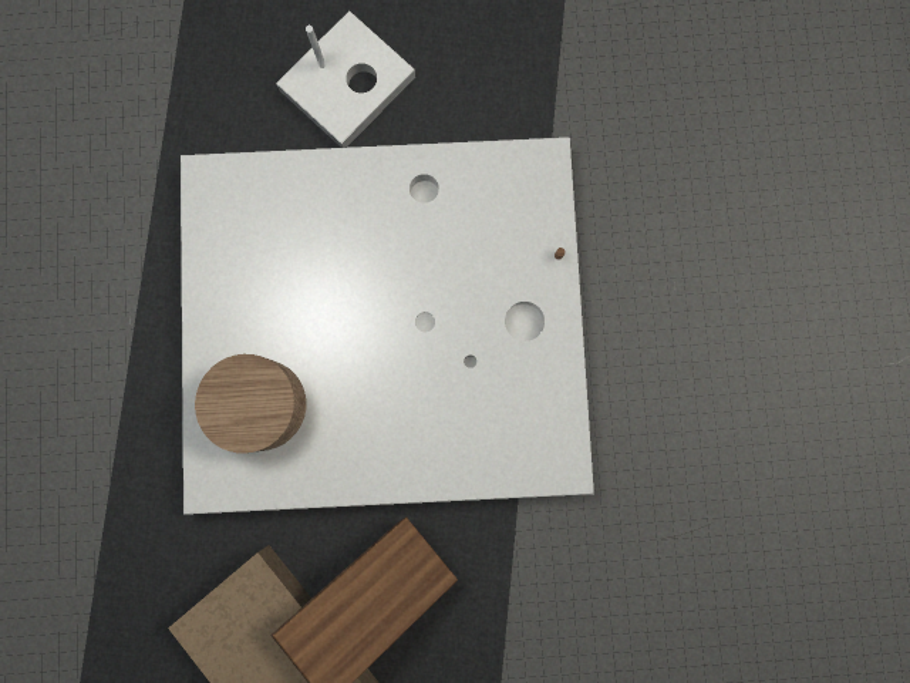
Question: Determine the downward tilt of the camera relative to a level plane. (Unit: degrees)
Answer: roughly 84 deg

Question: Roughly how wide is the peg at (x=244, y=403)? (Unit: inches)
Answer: roughly 2 inches

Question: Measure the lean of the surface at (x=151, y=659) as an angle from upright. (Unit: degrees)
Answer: roughly 90 deg

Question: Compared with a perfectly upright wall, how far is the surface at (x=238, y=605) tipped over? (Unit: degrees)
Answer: roughly 90 deg

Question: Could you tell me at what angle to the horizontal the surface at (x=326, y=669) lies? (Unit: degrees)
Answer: roughly 21 deg

